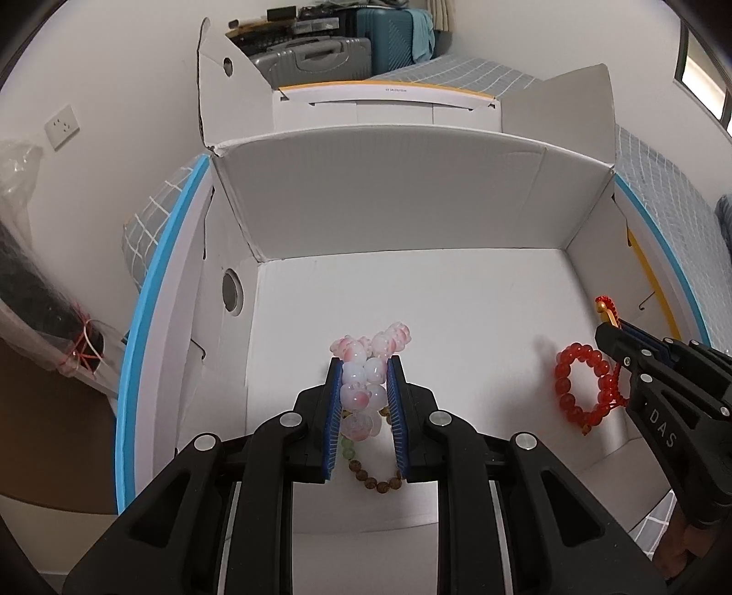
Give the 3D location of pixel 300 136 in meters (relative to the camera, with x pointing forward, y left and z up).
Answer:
(0.148, 0.039, 0.100)

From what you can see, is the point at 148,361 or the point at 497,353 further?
the point at 497,353

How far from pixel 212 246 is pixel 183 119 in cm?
75.9

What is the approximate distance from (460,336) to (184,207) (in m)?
0.203

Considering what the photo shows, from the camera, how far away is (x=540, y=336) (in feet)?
0.669

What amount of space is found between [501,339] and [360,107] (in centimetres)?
34.0

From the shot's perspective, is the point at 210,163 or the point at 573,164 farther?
the point at 573,164

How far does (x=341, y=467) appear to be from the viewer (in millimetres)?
159

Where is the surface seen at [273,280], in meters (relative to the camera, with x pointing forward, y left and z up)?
(0.232, 0.078, 0.017)

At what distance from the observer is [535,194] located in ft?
0.636

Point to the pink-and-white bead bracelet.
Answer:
(366, 375)

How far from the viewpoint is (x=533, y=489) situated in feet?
0.141

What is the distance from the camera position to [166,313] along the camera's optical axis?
100 millimetres

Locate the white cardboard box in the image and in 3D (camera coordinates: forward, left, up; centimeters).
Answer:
(412, 206), at (20.5, -3.7, 7.2)

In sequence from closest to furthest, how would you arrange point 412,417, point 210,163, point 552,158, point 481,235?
1. point 412,417
2. point 210,163
3. point 552,158
4. point 481,235

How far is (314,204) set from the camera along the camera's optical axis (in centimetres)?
19.5

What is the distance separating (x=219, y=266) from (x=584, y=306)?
0.321m

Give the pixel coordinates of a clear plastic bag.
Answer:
(41, 284)

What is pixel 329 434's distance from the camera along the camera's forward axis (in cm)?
7.3

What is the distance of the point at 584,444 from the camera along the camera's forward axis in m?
0.154
